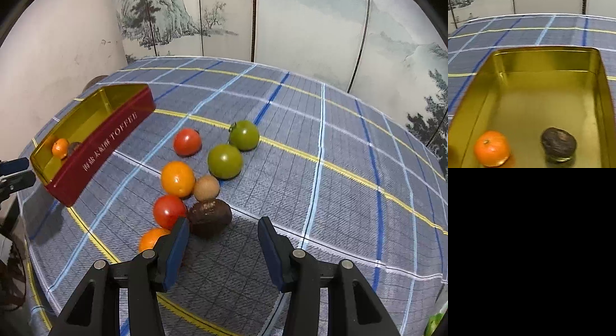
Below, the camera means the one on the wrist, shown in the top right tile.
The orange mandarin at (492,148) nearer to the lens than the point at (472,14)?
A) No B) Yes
B) Yes
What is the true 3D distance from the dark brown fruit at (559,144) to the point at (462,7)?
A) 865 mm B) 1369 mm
B) 1369 mm
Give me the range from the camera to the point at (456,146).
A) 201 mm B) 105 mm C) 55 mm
A) 201 mm
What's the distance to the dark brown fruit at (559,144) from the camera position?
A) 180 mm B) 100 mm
A) 180 mm
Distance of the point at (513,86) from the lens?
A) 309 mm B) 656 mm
A) 309 mm
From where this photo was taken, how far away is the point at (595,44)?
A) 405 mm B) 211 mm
A) 405 mm
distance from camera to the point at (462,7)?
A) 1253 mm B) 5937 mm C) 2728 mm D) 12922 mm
A) 1253 mm
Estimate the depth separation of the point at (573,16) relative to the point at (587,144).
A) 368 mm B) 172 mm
A) 368 mm
